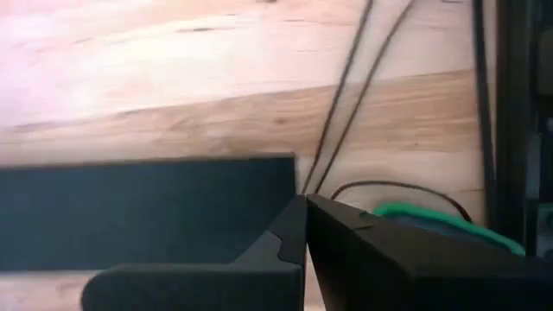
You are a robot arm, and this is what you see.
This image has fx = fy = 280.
Say the depth of the duct at x=148, y=212. Report lengths in cm. A rough figure will do. Leave out the unit.
16
Compute the depth of pixel x=443, y=74 in camera coordinates. Report lengths in cm. A rough figure will do. Leave out the unit.
15
Kindly provide the distance between the duct at x=148, y=212 and pixel x=401, y=65. Report lengths in cm. A rough figure will do. Leave out the unit.
17
Camera distance of pixel x=401, y=117, in cm? A rough figure will do. Leave out the unit.
16
Determine the distance from pixel x=10, y=44 to pixel x=54, y=223. Report lengths in cm. A rough figure will do. Leave out the unit.
11
I want to know how far pixel x=427, y=135 is from the camera. Report lengths in cm. A rough figure will do. Leave out the unit.
16
distance camera pixel x=10, y=44
Report lengths in cm. A rough figure will do. Leave out the unit.
16
how far away is pixel x=401, y=65 from the camera in this shot
Report lengths in cm. A rough figure will do. Leave out the unit.
15
